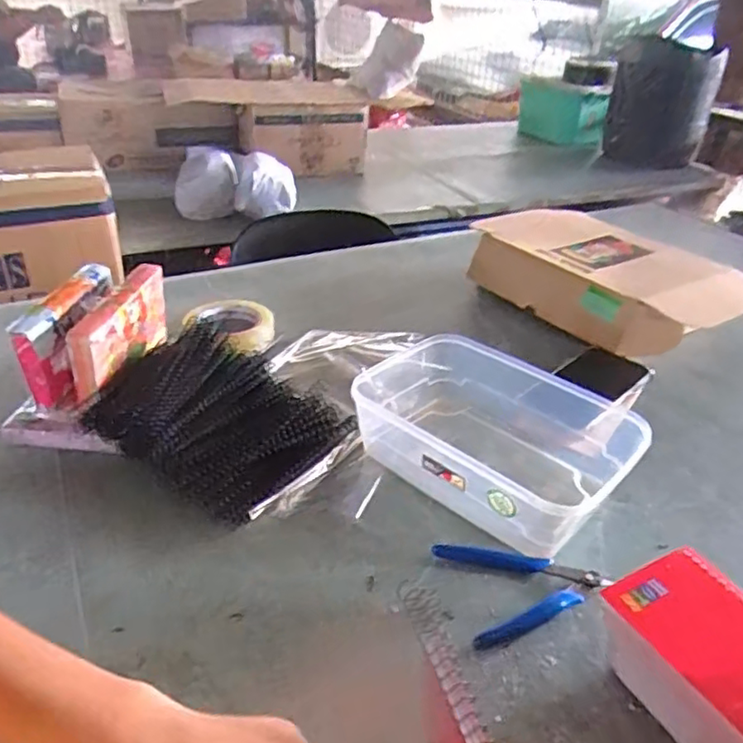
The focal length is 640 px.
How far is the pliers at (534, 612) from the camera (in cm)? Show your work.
Edge pixels: (431, 548), (610, 582)
Physical size parallel to the image plane ≈ 13.3 cm
Apparent size = √((610 − 431)² + (582 − 548)²) = 182 px
Distance from the camera = focal length × physical size / apparent size = 640 × 13.3 / 182 = 46.8 cm
